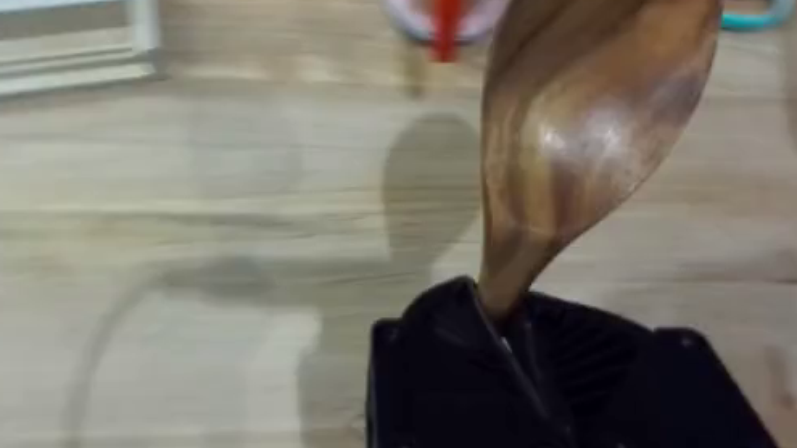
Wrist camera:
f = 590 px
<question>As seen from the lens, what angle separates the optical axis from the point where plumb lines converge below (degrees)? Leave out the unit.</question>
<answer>16</answer>
